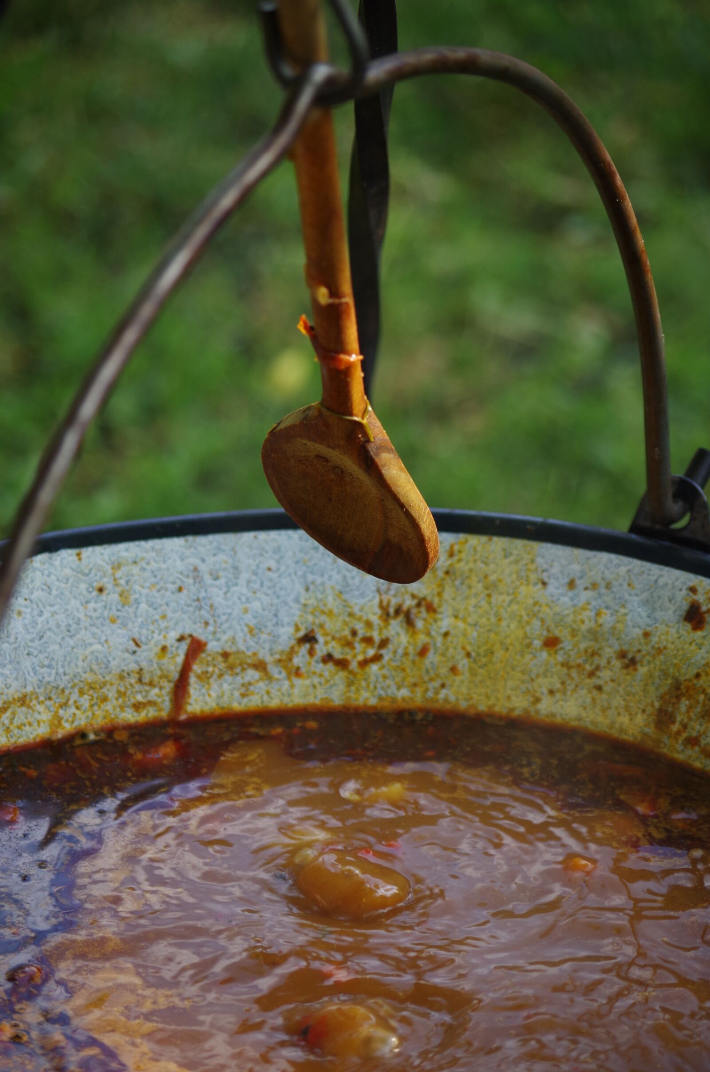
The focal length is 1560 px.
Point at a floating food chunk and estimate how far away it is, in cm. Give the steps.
Location: (351, 883)
Edge pixels: (297, 876), (409, 892)
Apparent span = √((409 - 297)² + (892 - 876)²) = 113 px
Physical span ≈ 4.6 cm
Depth = focal length · physical span / apparent span = 1560 · 4.6 / 113 = 63.5 cm
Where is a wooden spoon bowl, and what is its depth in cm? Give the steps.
Location: (352, 492)
Edge pixels: (281, 421), (427, 569)
Apparent span = √((427 - 281)² + (569 - 421)²) = 208 px
Physical span ≈ 8.4 cm
Depth = focal length · physical span / apparent span = 1560 · 8.4 / 208 = 63.0 cm
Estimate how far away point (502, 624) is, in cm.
76.9
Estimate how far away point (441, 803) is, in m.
0.694
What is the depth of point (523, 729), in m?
0.752
